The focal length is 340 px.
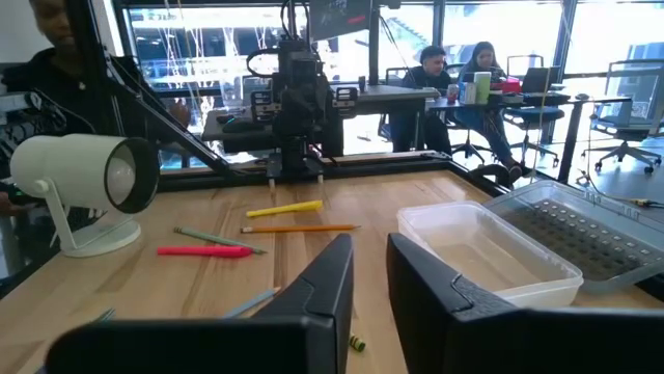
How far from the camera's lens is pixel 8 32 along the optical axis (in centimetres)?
226.0

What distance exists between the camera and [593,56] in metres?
3.445

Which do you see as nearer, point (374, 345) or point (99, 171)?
point (374, 345)

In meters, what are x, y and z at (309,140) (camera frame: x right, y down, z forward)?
(-0.061, -0.105, 0.742)

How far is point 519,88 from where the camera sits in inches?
100.47

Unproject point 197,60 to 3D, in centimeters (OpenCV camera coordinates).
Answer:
(-134.6, -122.6, 321.1)

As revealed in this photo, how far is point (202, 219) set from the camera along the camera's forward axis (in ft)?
1.885

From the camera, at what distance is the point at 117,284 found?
0.404m

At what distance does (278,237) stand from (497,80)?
2.583m

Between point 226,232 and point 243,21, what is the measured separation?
3163mm

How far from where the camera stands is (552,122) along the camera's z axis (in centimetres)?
335.5

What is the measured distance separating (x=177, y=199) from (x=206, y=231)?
0.598ft

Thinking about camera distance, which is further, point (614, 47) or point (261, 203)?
point (614, 47)

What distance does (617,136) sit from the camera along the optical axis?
10.750 ft

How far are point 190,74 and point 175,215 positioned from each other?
3102 millimetres

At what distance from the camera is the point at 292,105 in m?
0.552

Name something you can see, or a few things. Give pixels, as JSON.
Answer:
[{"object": "clear plastic rectangular box", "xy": [488, 249]}]

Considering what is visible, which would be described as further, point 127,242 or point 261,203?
point 261,203
